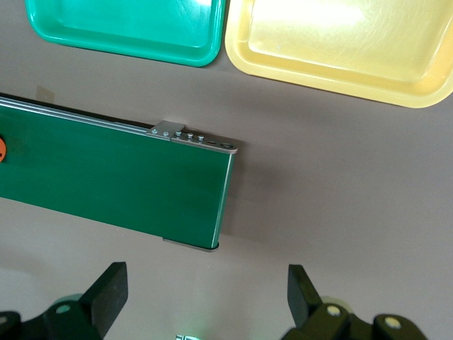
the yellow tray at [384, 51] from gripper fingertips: 0.32 m
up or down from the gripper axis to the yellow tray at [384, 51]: up
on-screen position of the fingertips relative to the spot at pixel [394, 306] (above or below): above
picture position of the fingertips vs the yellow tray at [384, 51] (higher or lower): lower
